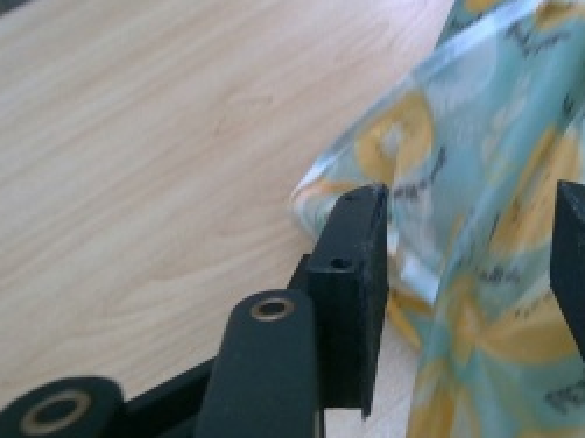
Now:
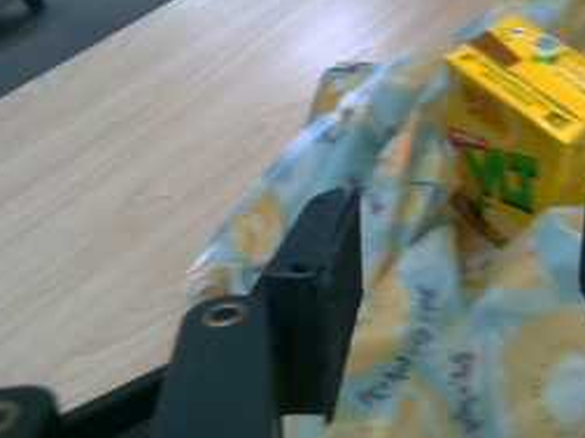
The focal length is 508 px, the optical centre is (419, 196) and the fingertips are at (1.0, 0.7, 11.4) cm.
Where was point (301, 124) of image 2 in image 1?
[436, 24]
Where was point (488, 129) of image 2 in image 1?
out of view
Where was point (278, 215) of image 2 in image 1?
[428, 126]
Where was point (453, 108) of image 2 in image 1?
out of view
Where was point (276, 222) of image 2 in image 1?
[424, 134]
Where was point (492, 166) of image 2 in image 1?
out of view
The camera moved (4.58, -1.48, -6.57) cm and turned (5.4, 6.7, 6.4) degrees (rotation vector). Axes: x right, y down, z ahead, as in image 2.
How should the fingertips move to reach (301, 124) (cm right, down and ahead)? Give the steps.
In image 1: (436, 24)
Lens distortion: small
Without the rotation = (436, 24) rotated by (-5.4, -6.7, -6.4) degrees = (361, 78)
Parallax in x = 361 - 301 = 60 px
Pixels from centre = 361 - 419 = -58 px
Depth = (focal length * move right - pixels from centre * move ahead) / parallax = (508 * 4.58 - (-58) * (-6.57)) / 60 = (2326.64 - 381.06) / 60 = 1945.58 / 60 = 32.4 cm
Right of the camera = (x - centre x) * depth / focal length = (301 - 419) * 32.4 / 508 = -7.5 cm
Down from the camera = (y - centre y) * depth / focal length = (124 - 196) * 32.4 / 508 = -4.6 cm
From the fingertips = (right, down, depth) - fingertips = (-7.5, -4.6, 32.4) - (1.0, 0.7, 11.4) = (-8.5, -5.3, 21.0) cm
Between the fingers? no
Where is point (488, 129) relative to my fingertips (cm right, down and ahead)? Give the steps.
In image 1: out of view, so can't triangulate
Estimated depth: about 20.6 cm
Right of the camera = (x - centre x) * depth / focal length = (488 - 419) * 20.6 / 508 = 2.8 cm
Down from the camera = (y - centre y) * depth / focal length = (129 - 196) * 20.6 / 508 = -2.7 cm
From the fingertips = (right, down, depth) - fingertips = (2.8, -2.7, 20.6) - (1.0, 0.7, 11.4) = (1.8, -3.4, 9.2) cm
Between the fingers? no
